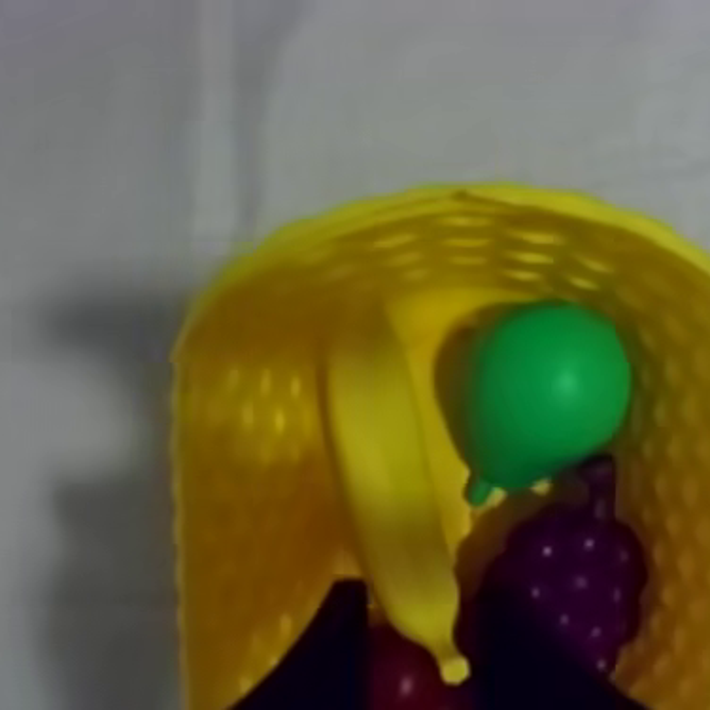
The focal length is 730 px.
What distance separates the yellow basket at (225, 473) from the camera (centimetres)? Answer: 25.6
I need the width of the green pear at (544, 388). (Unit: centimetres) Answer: 7.0
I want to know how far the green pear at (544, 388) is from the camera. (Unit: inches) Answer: 10.8
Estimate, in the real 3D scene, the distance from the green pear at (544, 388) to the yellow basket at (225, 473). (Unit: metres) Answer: 0.122
